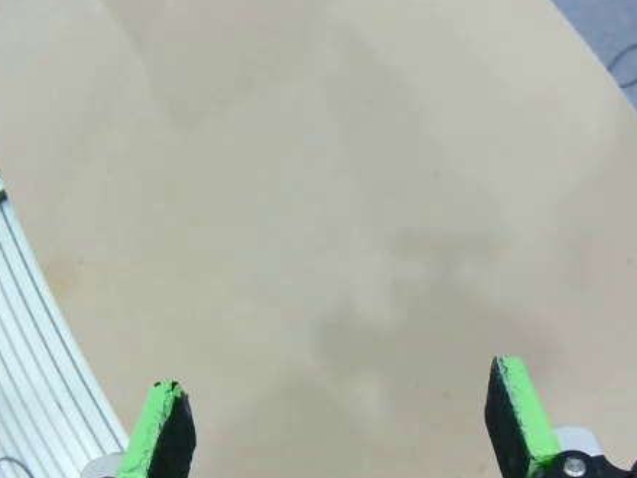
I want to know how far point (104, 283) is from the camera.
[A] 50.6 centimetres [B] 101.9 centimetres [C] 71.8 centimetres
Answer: [A] 50.6 centimetres
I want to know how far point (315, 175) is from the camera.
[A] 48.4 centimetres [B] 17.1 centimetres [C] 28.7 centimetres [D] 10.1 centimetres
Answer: [A] 48.4 centimetres
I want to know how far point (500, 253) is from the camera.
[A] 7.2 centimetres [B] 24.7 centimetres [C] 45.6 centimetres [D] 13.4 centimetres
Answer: [C] 45.6 centimetres
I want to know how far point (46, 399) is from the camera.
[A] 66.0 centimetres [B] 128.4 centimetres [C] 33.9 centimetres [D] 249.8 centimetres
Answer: [A] 66.0 centimetres
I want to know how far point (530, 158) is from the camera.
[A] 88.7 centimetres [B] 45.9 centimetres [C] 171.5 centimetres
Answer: [B] 45.9 centimetres
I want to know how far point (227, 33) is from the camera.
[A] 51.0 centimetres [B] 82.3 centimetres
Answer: [A] 51.0 centimetres
